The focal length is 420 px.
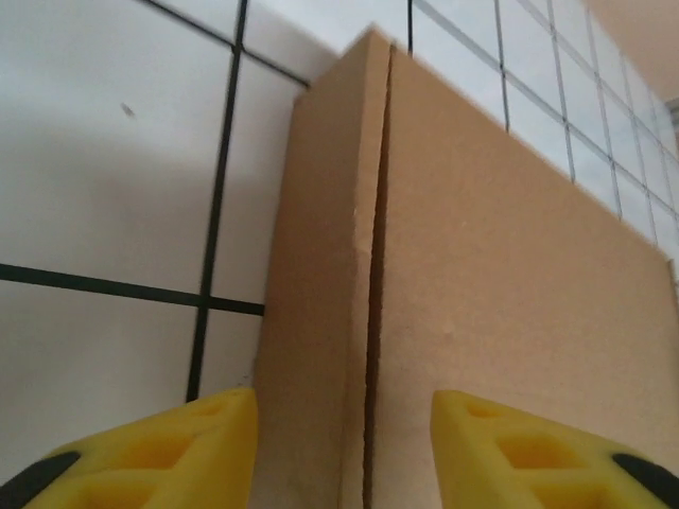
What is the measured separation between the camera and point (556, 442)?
0.227ft

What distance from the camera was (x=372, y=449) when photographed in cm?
9.8

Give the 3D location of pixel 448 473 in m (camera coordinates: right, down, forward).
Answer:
(0.021, 0.042, 0.080)

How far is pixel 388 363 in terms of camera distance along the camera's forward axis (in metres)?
0.109

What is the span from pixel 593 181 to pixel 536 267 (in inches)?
10.55

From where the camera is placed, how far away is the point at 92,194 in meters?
0.120

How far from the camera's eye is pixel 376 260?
0.116 metres

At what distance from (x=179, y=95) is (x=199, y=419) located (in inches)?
4.44

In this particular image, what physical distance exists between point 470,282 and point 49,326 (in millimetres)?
123

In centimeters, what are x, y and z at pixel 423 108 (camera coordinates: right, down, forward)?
(2.9, -5.0, 14.2)

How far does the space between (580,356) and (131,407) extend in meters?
0.173

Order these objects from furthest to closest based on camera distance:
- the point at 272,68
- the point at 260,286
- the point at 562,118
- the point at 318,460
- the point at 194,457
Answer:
the point at 562,118 → the point at 272,68 → the point at 260,286 → the point at 318,460 → the point at 194,457

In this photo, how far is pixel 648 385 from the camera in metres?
0.221

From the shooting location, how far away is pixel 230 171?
0.150m

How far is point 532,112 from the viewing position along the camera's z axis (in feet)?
1.062

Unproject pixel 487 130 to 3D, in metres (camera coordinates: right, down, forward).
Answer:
(0.059, -0.050, 0.165)

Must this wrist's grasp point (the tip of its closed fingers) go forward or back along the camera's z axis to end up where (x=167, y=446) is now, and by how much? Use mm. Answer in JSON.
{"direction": "back", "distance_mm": 22}

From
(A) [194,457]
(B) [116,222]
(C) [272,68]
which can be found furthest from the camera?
(C) [272,68]

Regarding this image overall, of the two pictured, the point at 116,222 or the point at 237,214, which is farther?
the point at 237,214

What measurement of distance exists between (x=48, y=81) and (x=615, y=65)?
60.3cm

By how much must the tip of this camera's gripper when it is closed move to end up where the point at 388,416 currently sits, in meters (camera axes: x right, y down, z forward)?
(0.011, 0.005, 0.010)

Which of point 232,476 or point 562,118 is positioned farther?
point 562,118

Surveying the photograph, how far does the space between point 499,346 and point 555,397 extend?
0.040 meters

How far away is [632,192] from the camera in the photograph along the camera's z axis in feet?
1.459

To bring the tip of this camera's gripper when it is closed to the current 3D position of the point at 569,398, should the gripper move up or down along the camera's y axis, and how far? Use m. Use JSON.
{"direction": "down", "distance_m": 0.022}

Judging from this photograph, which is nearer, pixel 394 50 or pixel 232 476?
pixel 232 476

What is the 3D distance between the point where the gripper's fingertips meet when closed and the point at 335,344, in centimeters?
1.9
